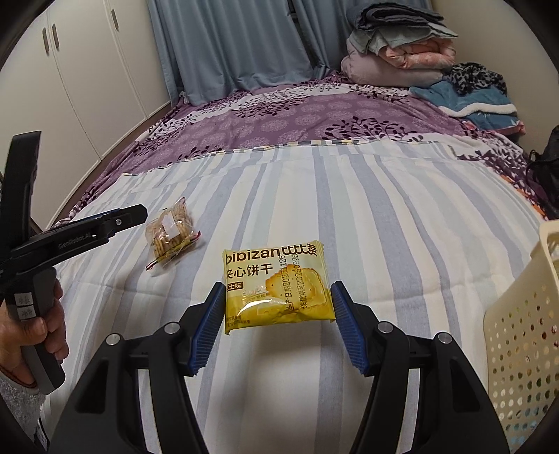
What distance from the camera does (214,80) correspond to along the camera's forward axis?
108.0cm

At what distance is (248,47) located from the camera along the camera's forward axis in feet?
3.11

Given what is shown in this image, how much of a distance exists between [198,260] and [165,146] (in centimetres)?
77.4

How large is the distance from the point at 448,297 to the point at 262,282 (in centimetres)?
16.4

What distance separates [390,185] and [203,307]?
28.0 cm

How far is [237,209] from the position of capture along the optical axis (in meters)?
0.29

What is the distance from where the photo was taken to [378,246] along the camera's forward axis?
20.0 centimetres

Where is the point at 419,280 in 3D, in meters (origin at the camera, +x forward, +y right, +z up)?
(0.161, 0.127, -0.045)

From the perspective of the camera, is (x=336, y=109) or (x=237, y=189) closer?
(x=237, y=189)

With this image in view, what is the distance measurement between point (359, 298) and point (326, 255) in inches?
2.22

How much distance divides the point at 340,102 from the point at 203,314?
0.92m

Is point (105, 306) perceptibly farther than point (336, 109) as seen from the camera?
No

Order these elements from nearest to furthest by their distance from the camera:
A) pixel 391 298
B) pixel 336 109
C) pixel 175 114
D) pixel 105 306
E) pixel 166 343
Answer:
1. pixel 166 343
2. pixel 391 298
3. pixel 105 306
4. pixel 336 109
5. pixel 175 114

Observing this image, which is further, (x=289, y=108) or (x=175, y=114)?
(x=175, y=114)

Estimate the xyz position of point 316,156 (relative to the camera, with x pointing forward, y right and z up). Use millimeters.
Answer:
(486, 88, 176)

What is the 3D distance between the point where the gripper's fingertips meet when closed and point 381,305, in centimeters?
9.4

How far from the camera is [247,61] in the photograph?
1028 millimetres

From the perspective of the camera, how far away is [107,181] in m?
0.71

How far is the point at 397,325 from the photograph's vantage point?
142mm

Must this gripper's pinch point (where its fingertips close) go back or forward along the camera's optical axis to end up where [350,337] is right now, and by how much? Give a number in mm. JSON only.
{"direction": "back", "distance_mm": 49}

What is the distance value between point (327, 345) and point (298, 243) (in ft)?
0.36

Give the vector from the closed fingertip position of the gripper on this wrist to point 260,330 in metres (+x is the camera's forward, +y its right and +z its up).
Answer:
(0.038, -0.017, -0.048)

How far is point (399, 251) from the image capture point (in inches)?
7.42

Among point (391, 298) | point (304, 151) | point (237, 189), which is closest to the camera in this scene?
point (391, 298)

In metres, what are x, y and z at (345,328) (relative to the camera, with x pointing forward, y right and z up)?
(0.090, 0.031, -0.046)

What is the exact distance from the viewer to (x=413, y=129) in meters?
0.54

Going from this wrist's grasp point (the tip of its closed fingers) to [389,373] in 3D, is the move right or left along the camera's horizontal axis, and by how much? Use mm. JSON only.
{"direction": "right", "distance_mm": 34}
